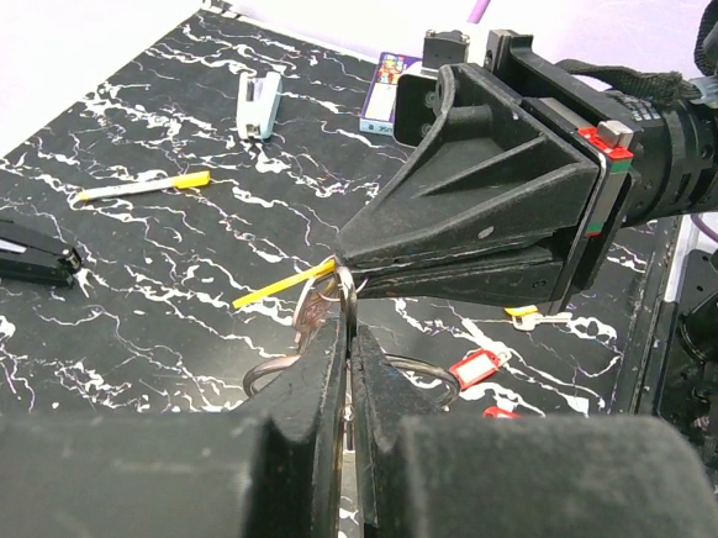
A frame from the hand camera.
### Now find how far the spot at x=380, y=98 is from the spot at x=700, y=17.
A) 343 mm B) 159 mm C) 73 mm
A)

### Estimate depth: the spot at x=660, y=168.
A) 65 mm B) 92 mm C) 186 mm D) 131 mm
C)

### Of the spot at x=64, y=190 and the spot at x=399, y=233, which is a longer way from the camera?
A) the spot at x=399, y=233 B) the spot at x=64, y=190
B)

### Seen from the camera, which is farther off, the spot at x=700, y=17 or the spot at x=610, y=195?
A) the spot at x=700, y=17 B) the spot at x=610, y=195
A)

